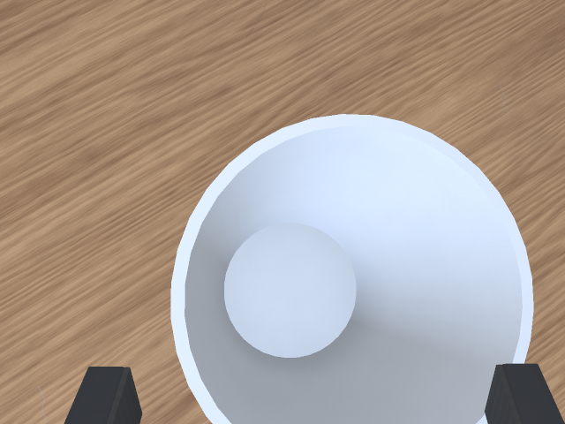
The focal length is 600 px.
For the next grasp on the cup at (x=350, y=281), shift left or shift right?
right

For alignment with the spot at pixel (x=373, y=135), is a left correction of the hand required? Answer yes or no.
no

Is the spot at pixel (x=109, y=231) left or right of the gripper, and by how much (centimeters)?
8.1 cm to the left

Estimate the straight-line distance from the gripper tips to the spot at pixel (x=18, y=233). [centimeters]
about 15.7 cm

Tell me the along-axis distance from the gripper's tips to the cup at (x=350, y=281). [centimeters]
about 10.4 cm

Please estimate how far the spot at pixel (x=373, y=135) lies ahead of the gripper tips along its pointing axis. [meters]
about 0.048 m

